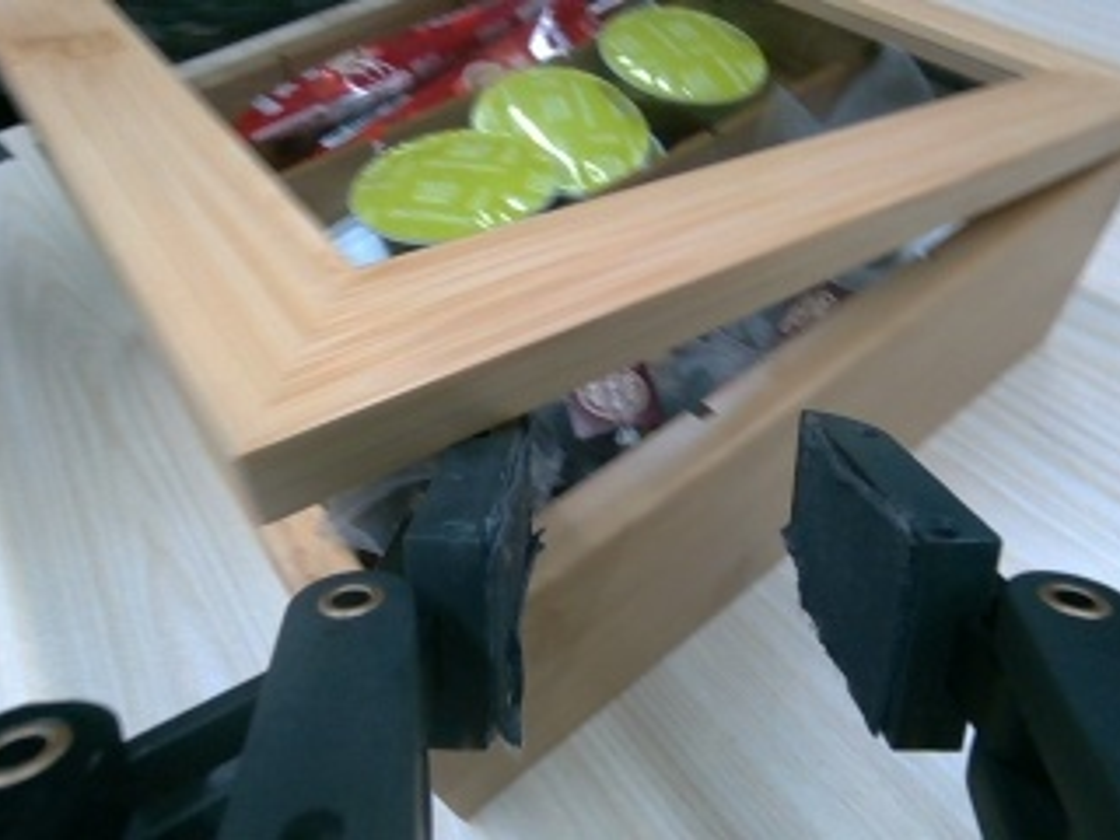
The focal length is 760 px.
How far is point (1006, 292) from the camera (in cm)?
19.4
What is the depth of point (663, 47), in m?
0.239
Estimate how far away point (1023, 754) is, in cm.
6.4
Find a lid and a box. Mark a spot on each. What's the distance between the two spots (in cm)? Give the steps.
Lid: pixel (460, 183), depth ≈ 19.0 cm
Box: pixel (348, 365), depth ≈ 8.7 cm
Offset in the image plane ≈ 5.3 cm
Depth offset = 19.0 - 8.7 = 10.3 cm
Straight-line distance = sqrt(offset in the image plane^2 + depth offset^2) = sqrt(5.3^2 + 10.3^2) = 11.6 cm
